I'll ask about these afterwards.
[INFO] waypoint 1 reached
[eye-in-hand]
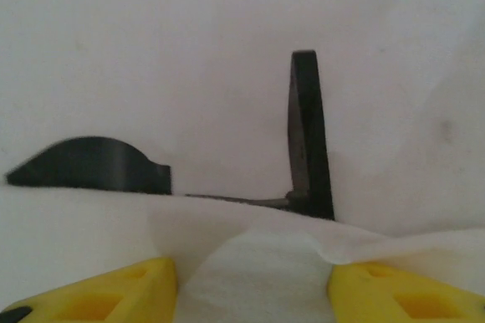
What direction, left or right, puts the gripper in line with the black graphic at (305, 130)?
right
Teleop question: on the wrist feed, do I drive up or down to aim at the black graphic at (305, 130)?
up
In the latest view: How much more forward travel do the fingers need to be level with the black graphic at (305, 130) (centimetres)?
0.9
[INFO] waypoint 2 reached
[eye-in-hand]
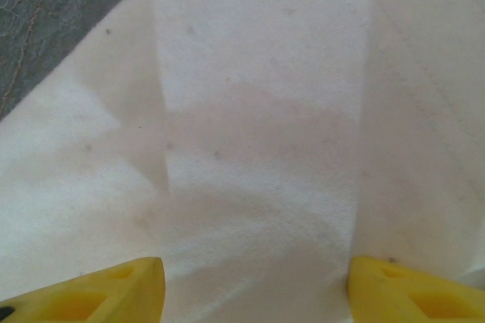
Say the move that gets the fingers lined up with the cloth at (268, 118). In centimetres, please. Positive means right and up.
[0.4, 3.9]
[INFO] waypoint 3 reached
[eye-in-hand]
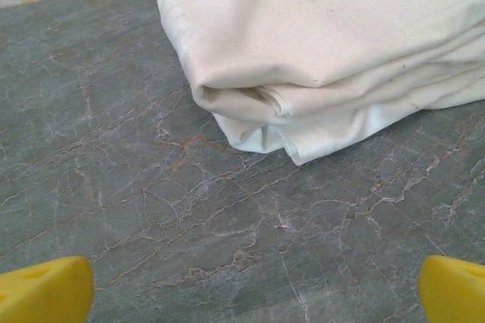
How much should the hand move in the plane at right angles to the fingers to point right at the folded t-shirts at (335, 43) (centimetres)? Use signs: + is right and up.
[4.6, 4.5]
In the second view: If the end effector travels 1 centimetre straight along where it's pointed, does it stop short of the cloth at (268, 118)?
Yes
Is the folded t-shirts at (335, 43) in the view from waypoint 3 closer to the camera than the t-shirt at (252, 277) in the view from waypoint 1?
No
